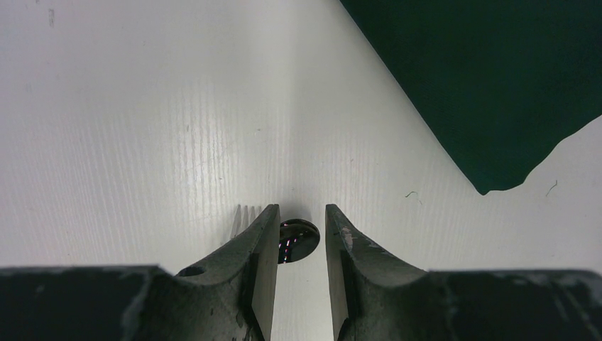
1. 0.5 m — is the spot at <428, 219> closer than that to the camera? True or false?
True.
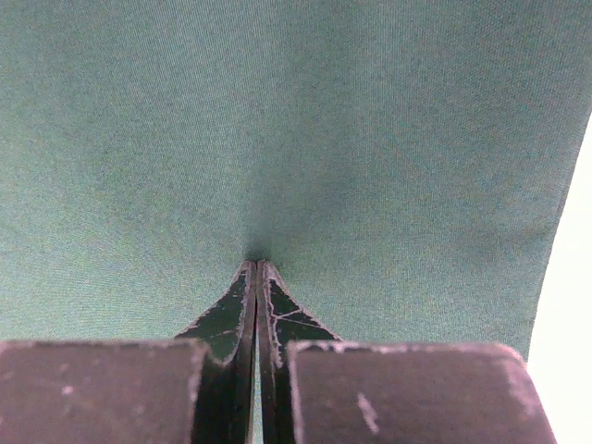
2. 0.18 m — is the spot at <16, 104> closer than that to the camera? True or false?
True.
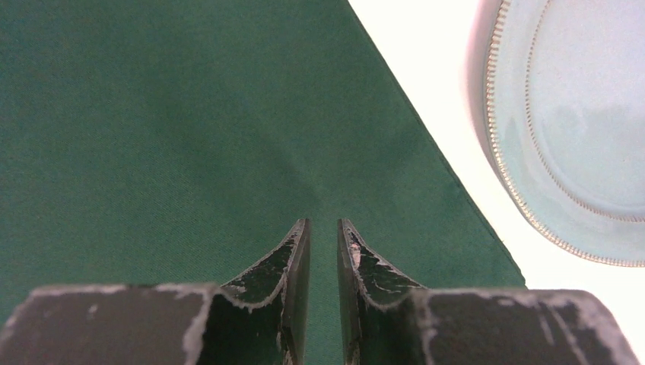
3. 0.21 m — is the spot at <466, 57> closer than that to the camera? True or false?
True.
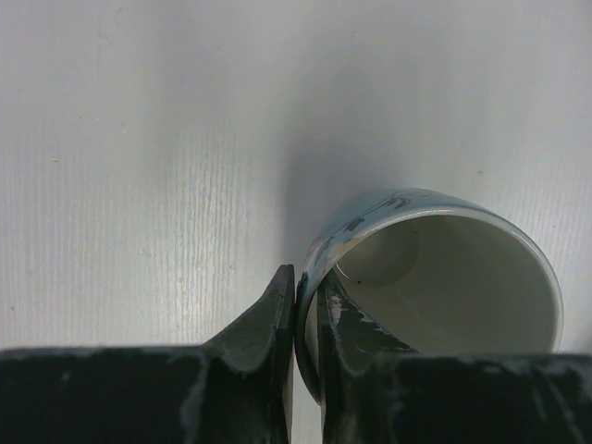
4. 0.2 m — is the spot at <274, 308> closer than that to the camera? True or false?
True.
